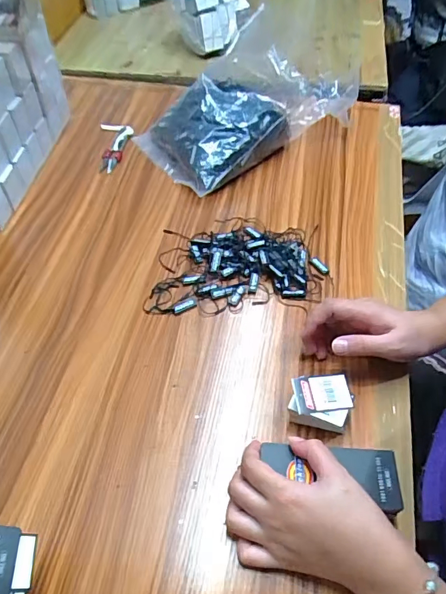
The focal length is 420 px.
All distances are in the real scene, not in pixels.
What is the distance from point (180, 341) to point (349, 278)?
0.21 m

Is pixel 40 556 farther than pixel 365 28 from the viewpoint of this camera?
No

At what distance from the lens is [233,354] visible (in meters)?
0.44

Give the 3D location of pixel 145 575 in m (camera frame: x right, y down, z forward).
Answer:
(-0.060, 0.218, 0.286)

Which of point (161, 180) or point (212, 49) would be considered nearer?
point (161, 180)

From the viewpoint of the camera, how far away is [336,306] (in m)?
0.39

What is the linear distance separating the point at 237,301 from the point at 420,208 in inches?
42.70

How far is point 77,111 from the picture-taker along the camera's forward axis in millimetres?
775

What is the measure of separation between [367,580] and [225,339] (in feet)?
0.86

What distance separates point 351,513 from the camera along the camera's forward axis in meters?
0.26

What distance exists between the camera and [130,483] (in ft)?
1.11

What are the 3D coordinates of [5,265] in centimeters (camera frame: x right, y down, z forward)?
(-26.5, -2.7, 53.1)

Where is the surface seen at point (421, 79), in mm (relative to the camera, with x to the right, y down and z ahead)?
(479, -490, 1176)

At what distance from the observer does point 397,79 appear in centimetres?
121.8

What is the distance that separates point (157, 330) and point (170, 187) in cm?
25.3

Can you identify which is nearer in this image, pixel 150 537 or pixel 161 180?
pixel 150 537

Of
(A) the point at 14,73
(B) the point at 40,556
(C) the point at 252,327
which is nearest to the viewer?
(B) the point at 40,556

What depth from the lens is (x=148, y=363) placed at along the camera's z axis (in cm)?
42.8

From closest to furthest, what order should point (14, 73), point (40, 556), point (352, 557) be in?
point (352, 557)
point (40, 556)
point (14, 73)

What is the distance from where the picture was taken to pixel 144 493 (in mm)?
334

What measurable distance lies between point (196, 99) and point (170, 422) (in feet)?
1.45

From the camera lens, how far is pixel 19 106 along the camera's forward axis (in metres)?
0.61

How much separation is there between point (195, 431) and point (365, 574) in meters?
0.18
